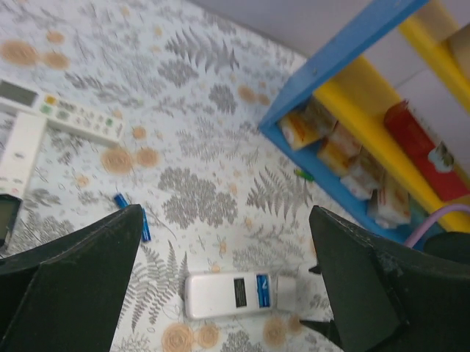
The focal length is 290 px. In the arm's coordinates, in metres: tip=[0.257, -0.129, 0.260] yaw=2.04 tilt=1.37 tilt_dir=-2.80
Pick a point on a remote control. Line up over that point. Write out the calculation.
Remote control: pixel (72, 117)
Going straight down, the gripper lands at: (118, 270)
Offset right in the image: about -0.089 m
Offset up in the image: about 0.169 m
Image right, in the arm's axes = (cos(yaw), sin(yaw)) = (cos(2.04), sin(2.04)) = (-0.452, 0.892)
Image up, in the arm's axes = (-sin(yaw), cos(yaw)) = (-0.892, -0.452)
Move = offset right * image right + offset up * image up = -0.089 * (-0.452, 0.892) + 0.169 * (-0.892, -0.452) = (-0.111, -0.156) m
New position = tip + move = (0.257, -0.129) + (-0.111, -0.156) = (0.146, -0.285) m
Length of the move = sqrt((-0.111)^2 + (-0.156)^2) = 0.191 m
Lined up to begin with (within 0.02 m)? 0.191 >= 0.02, so no
